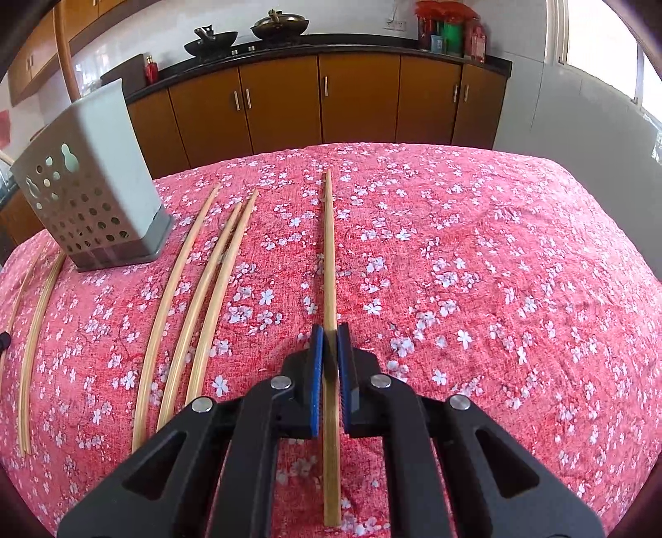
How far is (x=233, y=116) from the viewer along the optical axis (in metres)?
1.029

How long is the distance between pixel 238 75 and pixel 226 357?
126.4 cm

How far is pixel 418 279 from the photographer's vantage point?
5.91 inches

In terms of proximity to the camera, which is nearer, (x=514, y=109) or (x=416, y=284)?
(x=416, y=284)

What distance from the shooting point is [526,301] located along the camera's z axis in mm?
134

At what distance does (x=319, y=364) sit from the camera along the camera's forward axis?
3.42 inches

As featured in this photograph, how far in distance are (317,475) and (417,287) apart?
115 mm

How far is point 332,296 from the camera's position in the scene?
140 millimetres

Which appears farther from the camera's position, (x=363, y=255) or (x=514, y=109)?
(x=514, y=109)

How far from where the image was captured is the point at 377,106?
110.6 centimetres

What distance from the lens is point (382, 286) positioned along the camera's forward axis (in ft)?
0.485

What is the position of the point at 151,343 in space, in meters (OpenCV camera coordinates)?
(-0.104, 0.043, 0.118)

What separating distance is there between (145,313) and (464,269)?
0.705ft

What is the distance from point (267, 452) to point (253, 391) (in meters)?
0.024

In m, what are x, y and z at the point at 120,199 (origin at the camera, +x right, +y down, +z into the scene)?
(-0.144, -0.048, 0.126)

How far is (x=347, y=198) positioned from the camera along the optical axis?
0.681ft

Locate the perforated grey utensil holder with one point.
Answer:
(89, 194)

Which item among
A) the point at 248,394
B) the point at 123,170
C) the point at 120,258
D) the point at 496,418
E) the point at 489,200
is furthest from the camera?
the point at 489,200
